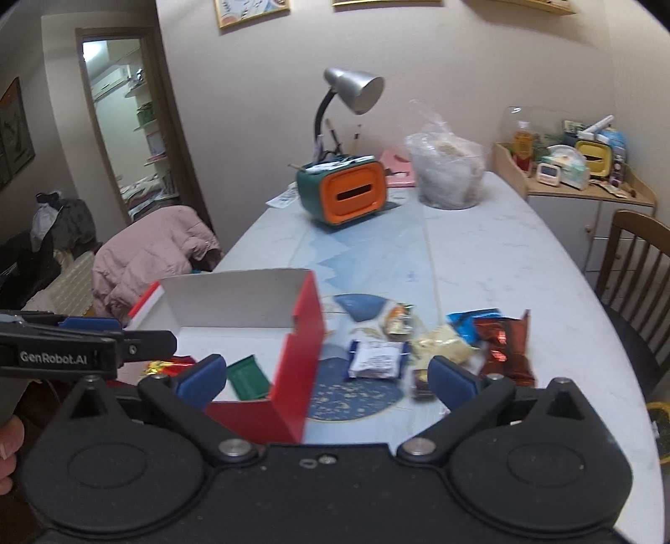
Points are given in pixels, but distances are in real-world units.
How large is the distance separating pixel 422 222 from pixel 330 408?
0.514 m

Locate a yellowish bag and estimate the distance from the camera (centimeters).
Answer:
(443, 346), 36.1 centimeters

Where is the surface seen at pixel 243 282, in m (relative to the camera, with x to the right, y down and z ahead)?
(-0.125, -0.003, 0.452)

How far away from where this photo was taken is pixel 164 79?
2.012 meters

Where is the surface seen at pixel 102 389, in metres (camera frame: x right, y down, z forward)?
(-0.064, 0.030, 0.067)

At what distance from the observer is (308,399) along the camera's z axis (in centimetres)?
36.3

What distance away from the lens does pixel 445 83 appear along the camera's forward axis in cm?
86.6

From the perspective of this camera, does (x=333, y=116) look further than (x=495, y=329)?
Yes

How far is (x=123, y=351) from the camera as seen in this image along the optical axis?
131 millimetres

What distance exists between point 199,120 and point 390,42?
2.706 feet

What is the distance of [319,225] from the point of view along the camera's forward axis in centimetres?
77.6

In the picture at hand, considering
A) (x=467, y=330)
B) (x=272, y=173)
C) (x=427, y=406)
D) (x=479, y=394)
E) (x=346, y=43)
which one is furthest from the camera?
(x=272, y=173)

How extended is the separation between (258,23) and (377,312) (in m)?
1.127

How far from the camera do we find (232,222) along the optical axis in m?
1.388

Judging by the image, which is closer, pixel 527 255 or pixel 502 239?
pixel 527 255

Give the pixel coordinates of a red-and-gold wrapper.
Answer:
(165, 366)

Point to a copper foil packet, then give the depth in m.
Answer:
(506, 352), 0.312 m

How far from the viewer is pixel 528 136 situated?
74.2 centimetres

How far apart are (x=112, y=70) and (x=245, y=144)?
417.6 cm

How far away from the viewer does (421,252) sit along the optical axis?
60.6 centimetres

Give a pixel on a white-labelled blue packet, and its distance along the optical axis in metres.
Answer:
(376, 358), 0.389 metres
